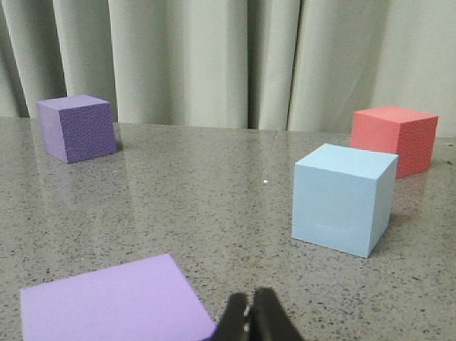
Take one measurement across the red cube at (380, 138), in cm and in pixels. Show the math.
True span ≈ 8.6 cm
Edge pixels: (352, 133), (432, 149)
Span in the image = √((432 - 352)² + (149 - 133)²) = 82 px
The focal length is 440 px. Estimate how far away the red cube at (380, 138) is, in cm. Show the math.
Distance from the camera = focal length · true span / span in the image = 440 · 8.6 / 82 = 46.1 cm
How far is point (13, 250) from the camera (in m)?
0.319
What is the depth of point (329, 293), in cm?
27.6
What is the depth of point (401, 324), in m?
0.249
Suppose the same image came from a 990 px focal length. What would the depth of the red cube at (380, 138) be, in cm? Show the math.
Distance from the camera = focal length · true span / span in the image = 990 · 8.6 / 82 = 103.8 cm
